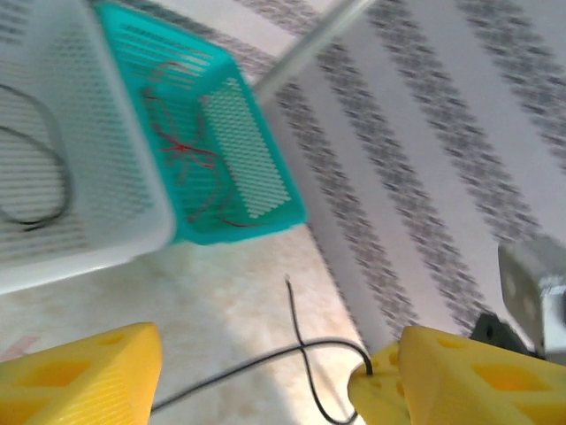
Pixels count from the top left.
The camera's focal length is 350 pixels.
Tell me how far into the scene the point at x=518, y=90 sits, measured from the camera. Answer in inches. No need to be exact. Approximately 23 inches.
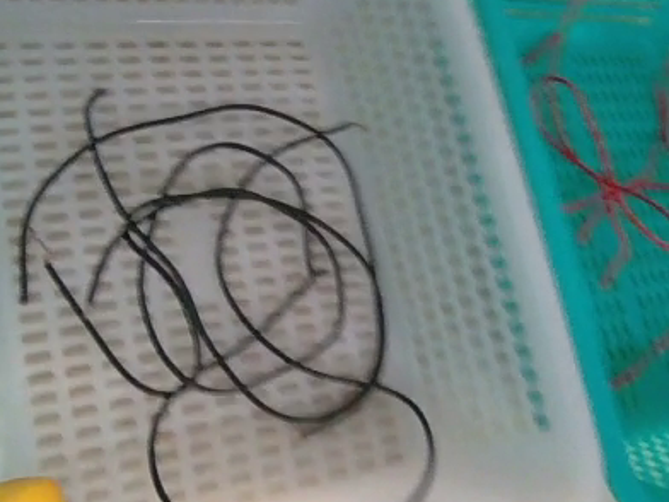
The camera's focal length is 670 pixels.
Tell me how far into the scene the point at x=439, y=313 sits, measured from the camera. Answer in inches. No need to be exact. Approximately 13 inches.
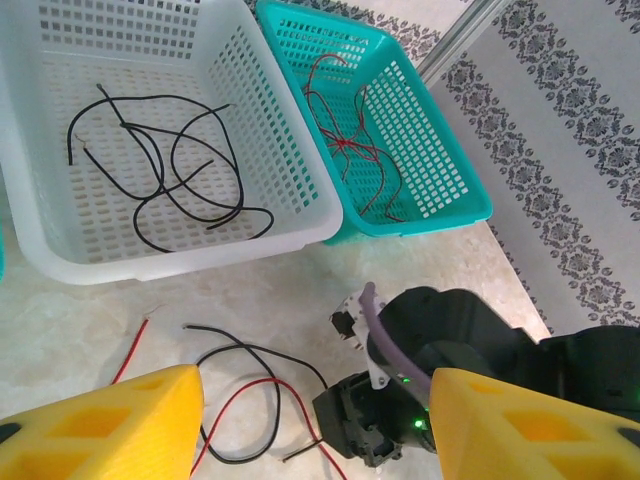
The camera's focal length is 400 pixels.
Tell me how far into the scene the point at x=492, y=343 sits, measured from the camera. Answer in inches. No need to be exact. Approximately 8 inches.
